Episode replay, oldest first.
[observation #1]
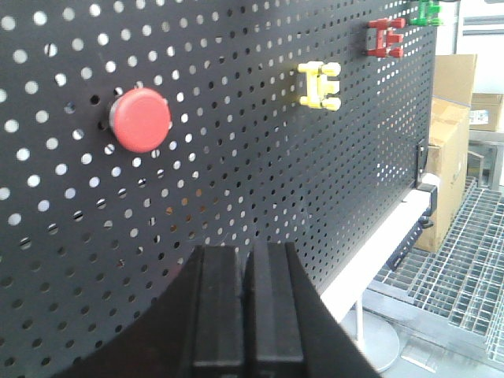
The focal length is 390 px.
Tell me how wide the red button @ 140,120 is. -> 4.0 centimeters
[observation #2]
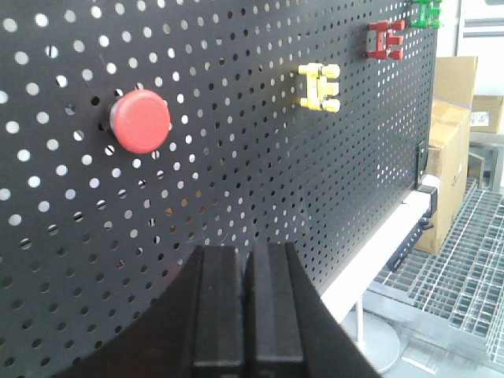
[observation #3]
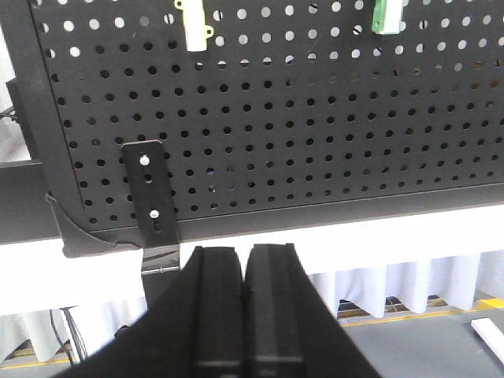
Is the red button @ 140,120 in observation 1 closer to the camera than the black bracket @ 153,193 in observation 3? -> Yes
